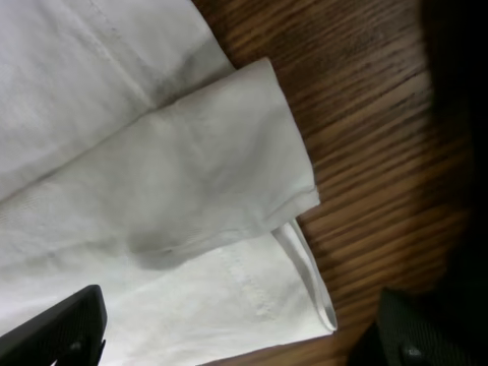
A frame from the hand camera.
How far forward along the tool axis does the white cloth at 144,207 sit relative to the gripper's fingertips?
approximately 19 millimeters

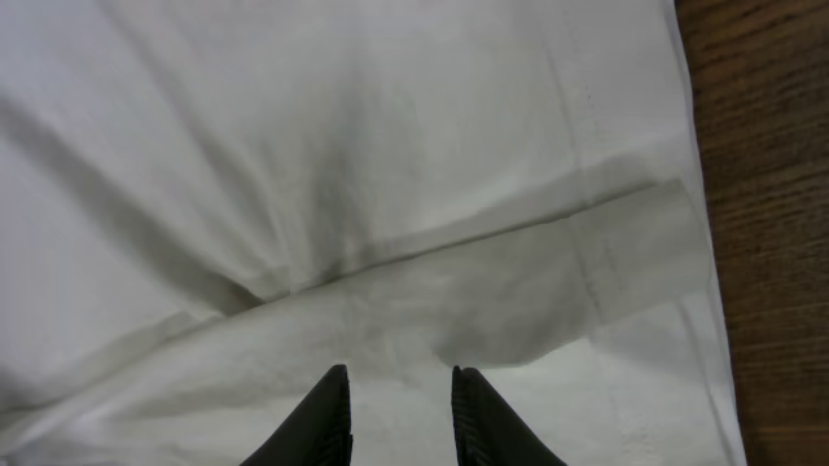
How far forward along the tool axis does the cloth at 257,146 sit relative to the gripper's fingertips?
approximately 68 millimeters

